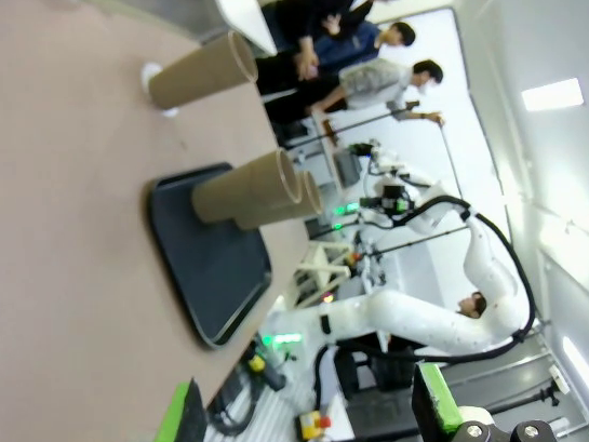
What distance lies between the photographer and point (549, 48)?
7.903 feet

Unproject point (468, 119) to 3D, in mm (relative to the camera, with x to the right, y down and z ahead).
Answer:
(1701, -998, 3530)

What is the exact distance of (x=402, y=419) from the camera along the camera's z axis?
3.446 meters

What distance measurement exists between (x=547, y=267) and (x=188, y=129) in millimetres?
4381

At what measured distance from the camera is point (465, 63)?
3.375 m

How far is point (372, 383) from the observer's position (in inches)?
144.27

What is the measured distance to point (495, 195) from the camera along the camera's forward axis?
146.15 inches

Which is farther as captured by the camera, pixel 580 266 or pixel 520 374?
pixel 520 374

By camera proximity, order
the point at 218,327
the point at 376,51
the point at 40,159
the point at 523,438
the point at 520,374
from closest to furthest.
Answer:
the point at 523,438 < the point at 40,159 < the point at 218,327 < the point at 376,51 < the point at 520,374

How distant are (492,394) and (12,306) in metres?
4.266

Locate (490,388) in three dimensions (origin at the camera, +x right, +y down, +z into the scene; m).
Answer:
(2.060, 1.712, 3.515)

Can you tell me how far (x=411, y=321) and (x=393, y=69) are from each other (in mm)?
1985

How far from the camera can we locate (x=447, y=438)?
94mm

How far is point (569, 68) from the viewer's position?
2275 mm

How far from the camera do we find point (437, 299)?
2.370 meters

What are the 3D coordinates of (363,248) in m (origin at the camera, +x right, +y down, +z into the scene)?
(0.520, 0.200, 2.934)

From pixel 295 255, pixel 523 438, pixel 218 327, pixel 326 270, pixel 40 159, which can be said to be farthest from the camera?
pixel 326 270

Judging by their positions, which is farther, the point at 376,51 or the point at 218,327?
the point at 376,51

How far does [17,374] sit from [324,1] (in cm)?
216.1

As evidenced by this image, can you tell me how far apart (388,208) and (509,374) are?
11.976 feet

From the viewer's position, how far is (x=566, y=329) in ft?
11.360

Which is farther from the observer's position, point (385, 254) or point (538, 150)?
point (538, 150)

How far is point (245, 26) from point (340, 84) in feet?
4.061
